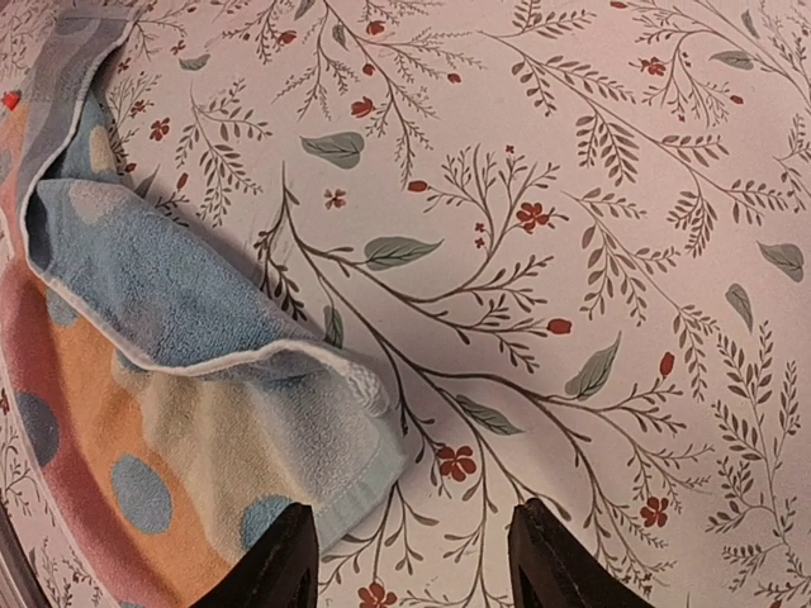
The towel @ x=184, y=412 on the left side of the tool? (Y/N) Y
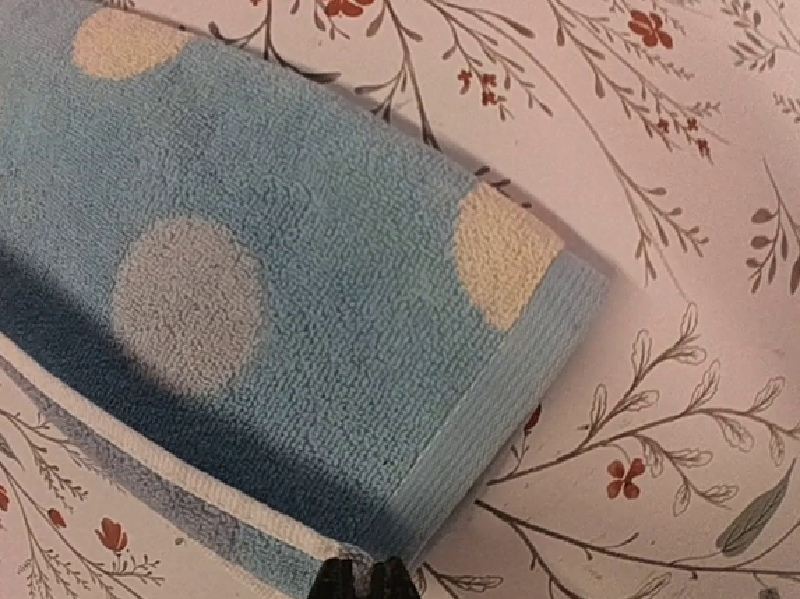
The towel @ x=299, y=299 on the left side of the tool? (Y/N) Y
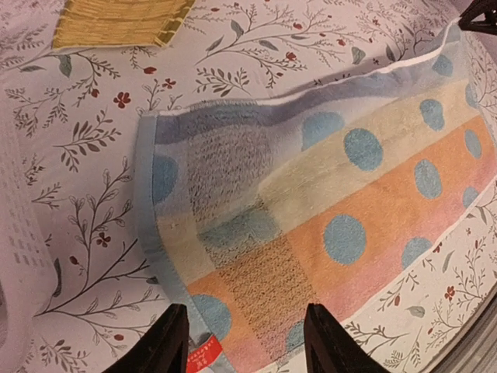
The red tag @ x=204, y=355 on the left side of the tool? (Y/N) Y
